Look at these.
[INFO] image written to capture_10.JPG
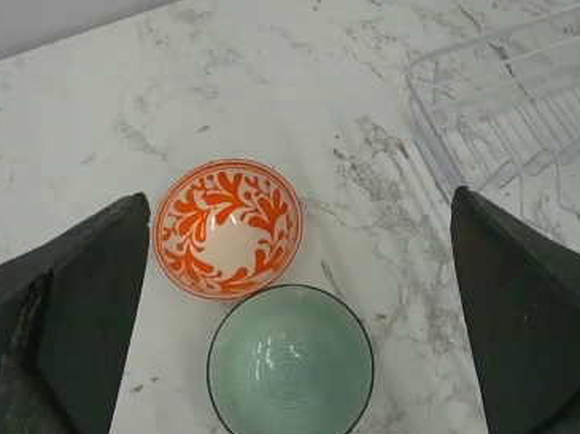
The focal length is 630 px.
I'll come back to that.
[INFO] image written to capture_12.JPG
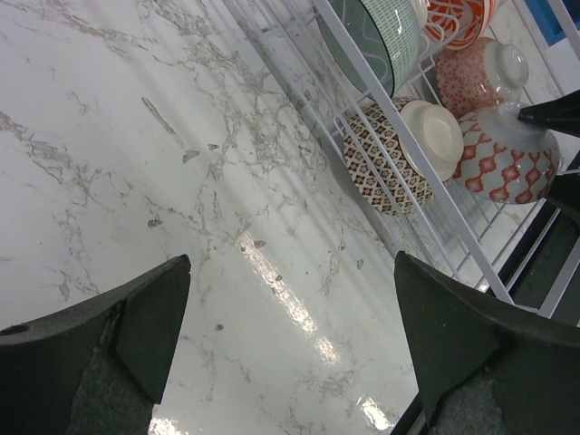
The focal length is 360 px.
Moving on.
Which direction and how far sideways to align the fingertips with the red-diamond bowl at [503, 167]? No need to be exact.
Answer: right 0.19 meters
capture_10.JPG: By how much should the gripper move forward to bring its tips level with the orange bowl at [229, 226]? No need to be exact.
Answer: approx. 0.19 meters
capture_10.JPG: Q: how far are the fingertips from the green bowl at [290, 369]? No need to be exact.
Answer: approx. 0.34 meters
